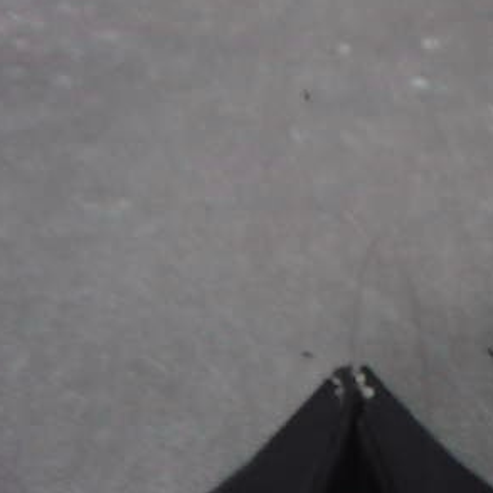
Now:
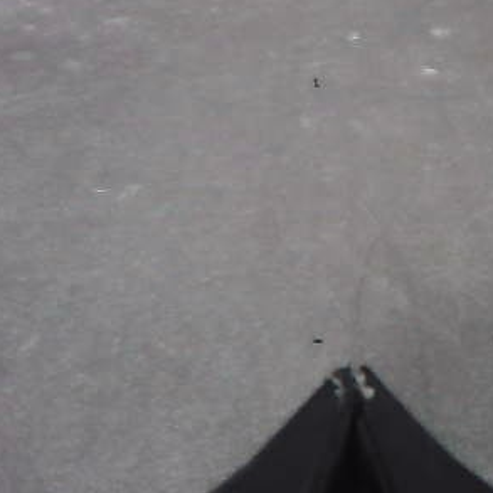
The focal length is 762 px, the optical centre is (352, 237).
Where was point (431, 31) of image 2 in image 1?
[421, 42]
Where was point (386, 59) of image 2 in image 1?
[376, 71]
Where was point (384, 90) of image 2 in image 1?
[374, 102]
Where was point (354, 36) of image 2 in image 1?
[344, 49]
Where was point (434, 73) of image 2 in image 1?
[425, 84]
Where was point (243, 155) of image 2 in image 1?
[233, 169]
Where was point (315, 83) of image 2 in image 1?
[306, 96]
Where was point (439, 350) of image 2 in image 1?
[429, 363]
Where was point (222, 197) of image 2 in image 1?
[213, 212]
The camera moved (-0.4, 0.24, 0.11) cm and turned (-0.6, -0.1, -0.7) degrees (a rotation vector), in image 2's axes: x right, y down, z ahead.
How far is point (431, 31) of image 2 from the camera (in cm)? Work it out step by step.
Same point in image 1: (421, 42)
Lens distortion: small
Corrected for the turn = (421, 42) rotated by (0.6, 0.1, 0.7) degrees = (425, 34)
Parallax in x = 425 - 431 = -6 px, too small to triangulate
Depth ~ 58.1 cm
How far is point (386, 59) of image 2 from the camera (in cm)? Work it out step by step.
Same point in image 1: (376, 71)
Lens distortion: small
Corrected for the turn = (376, 71) rotated by (0.6, 0.1, 0.7) degrees = (379, 63)
Parallax in x = 379 - 386 = -7 px, too small to triangulate
Depth ~ 54.0 cm
